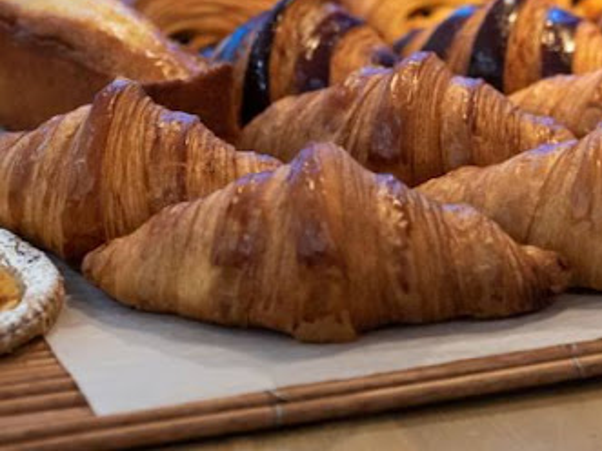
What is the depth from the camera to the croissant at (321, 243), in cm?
78.2
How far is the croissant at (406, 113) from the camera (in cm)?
85.7
